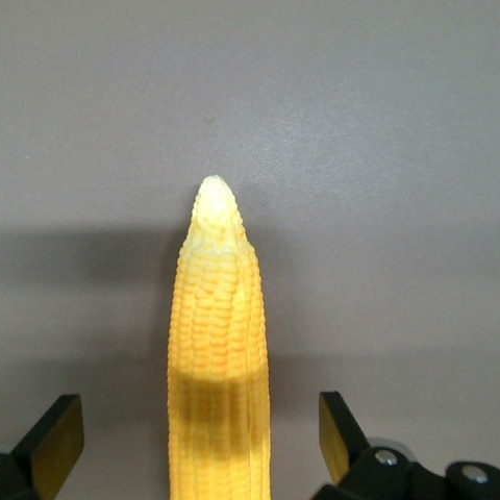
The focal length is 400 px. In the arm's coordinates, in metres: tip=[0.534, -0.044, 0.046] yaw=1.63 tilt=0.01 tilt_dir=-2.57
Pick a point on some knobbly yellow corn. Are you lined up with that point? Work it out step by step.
Knobbly yellow corn: pixel (218, 349)
Spot straight below the gripper: (202, 395)
Gap right in the image ≈ 0.006 m
Gap up in the image ≈ 0.020 m
Image right, in the arm's axes = (cos(yaw), sin(yaw)) = (cos(1.63), sin(1.63)) = (-0.059, 0.998)
Image up, in the arm's axes = (-sin(yaw), cos(yaw)) = (-0.998, -0.059)
Move = gap right × image right + gap up × image up = 0.006 × (-0.059, 0.998) + 0.020 × (-0.998, -0.059) = (-0.020, 0.005) m
Target = tip + move = (0.534, -0.044) + (-0.020, 0.005) = (0.514, -0.039) m
Distance to move = √((-0.020)² + 0.005²) = 0.021 m
Lined up (within 0.02 m)? 0.021 ≥ 0.02, so no
